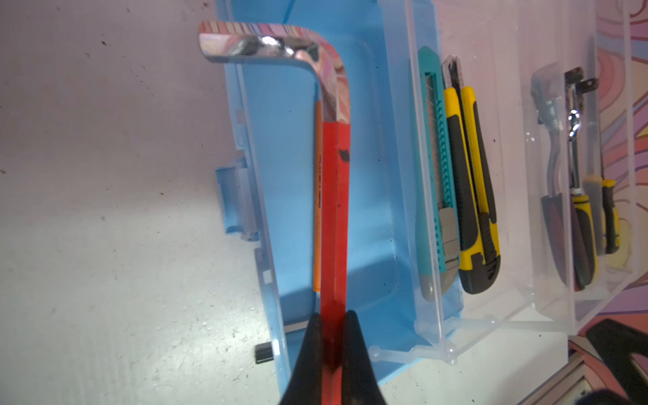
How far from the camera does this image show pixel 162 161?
162 millimetres

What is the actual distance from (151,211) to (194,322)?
8.4 centimetres

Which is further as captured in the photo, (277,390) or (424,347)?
(277,390)

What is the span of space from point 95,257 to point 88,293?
0.022 meters

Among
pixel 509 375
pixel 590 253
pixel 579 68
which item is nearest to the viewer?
pixel 579 68

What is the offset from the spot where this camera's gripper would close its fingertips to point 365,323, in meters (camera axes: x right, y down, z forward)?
(0.038, 0.058, 0.118)

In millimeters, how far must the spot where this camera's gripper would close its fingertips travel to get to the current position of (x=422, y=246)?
89

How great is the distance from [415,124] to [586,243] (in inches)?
6.26

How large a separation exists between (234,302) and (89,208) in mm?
114

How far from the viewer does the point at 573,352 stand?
1.447 ft

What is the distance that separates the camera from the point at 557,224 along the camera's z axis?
0.522 feet

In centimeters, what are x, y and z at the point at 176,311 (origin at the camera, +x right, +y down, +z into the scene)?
(-11.1, 7.8, 16.7)

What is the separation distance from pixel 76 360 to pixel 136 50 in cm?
19.5

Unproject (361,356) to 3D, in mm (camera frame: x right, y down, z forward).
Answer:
(11, 46, 70)

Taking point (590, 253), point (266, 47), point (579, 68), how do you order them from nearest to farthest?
1. point (266, 47)
2. point (579, 68)
3. point (590, 253)

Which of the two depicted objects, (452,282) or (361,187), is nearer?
(452,282)

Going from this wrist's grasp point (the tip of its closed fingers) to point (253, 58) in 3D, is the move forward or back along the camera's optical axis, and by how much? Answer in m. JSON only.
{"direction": "back", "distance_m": 0.020}

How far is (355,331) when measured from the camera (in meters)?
0.081

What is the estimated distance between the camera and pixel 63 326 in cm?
14.3

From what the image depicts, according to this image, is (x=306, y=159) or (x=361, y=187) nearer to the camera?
(x=306, y=159)

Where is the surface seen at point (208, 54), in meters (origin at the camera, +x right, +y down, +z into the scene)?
(-0.038, -0.044, 0.074)

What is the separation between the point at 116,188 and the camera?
0.499 ft

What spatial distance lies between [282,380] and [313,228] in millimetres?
108

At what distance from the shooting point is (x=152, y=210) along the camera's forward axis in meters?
0.160

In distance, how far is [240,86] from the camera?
0.115 meters

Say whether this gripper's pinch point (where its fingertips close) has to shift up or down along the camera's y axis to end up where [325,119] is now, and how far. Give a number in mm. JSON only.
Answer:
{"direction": "up", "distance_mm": 77}

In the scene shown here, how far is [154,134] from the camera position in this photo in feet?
0.524
